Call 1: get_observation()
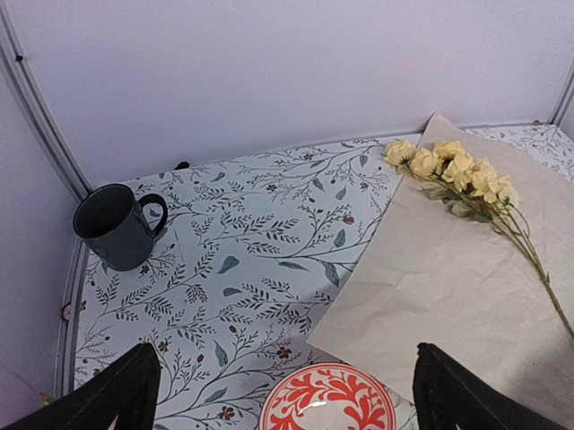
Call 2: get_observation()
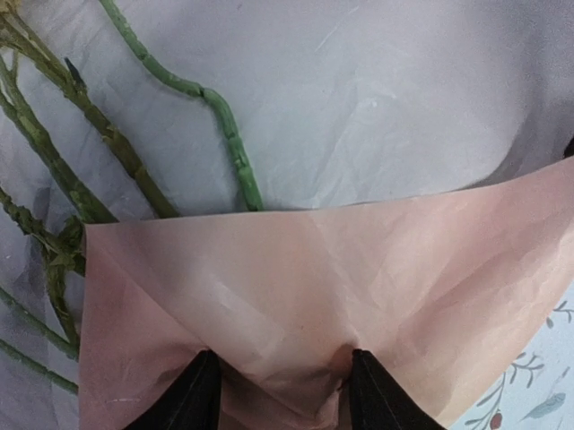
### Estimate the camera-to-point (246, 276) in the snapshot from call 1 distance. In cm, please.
Around 36.7 cm.

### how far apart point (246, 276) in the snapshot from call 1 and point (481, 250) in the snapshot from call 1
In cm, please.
Around 32.3 cm.

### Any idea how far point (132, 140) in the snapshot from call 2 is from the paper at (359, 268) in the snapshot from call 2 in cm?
Around 9.0 cm.

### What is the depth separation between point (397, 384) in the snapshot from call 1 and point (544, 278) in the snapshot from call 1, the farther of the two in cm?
Around 9.1 cm.

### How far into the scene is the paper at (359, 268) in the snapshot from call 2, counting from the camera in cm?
Around 9.0 cm.

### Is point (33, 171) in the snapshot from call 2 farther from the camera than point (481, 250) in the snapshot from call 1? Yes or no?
No.

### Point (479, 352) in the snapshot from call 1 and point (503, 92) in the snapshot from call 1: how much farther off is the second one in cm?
Around 26.7 cm.

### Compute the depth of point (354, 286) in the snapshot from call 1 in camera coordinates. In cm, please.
Around 33.3 cm.

